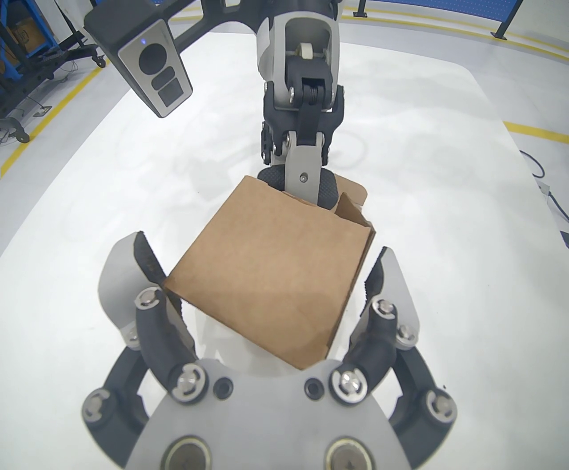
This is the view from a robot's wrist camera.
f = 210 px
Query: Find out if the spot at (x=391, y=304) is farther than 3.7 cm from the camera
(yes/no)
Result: yes
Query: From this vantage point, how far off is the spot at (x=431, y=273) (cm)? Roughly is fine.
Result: 19 cm
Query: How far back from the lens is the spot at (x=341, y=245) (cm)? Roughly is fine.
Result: 11 cm
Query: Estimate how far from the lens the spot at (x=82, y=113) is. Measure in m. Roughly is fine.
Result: 1.37 m
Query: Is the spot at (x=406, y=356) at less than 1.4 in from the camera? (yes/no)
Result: no
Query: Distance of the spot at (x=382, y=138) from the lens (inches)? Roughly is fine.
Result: 11 in
